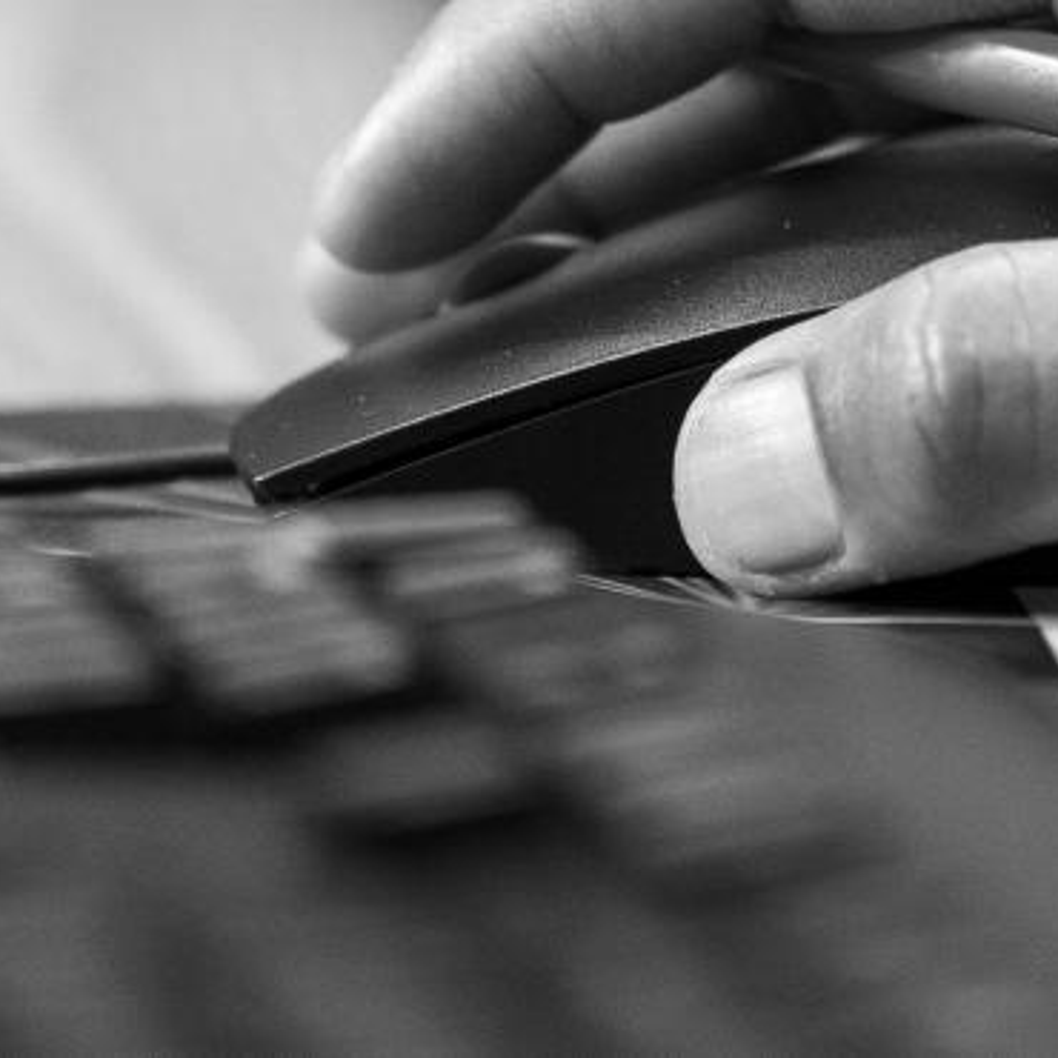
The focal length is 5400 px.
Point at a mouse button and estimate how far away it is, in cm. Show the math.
Location: (456, 396)
Edge pixels: (230, 450), (819, 307)
Size in pixels = √((819 - 230)² + (450 - 307)²) = 606 px
Physical size ≈ 5.0 cm
Distance from the camera = focal length × physical size / size in pixels = 5400 × 5.0 / 606 = 44.6 cm
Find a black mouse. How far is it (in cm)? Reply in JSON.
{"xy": [661, 330], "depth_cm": 43.5}
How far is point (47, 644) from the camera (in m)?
0.335
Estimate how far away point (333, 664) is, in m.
0.333
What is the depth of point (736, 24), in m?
0.495
